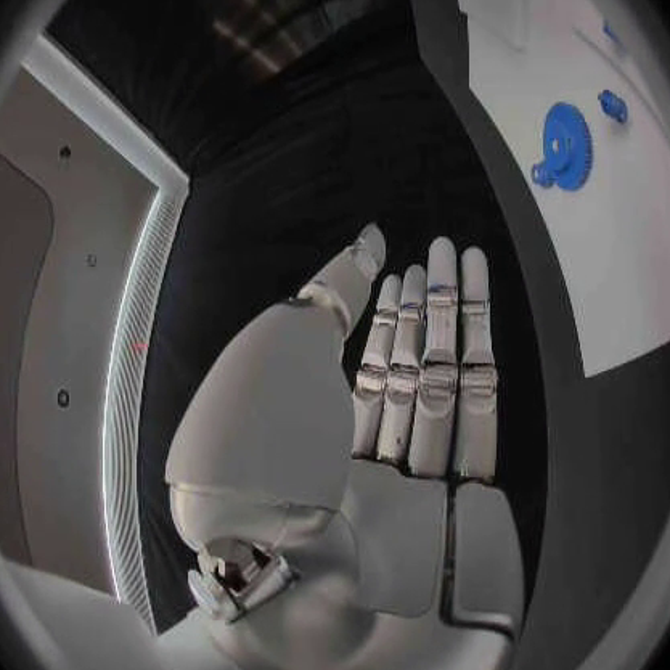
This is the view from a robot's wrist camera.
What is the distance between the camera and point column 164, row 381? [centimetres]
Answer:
About 102.4 cm
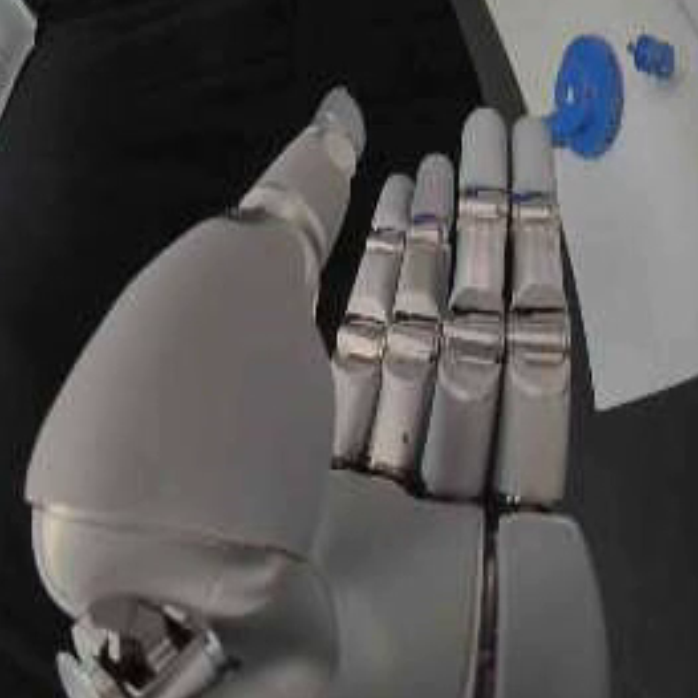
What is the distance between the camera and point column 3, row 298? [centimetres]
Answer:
About 76.8 cm
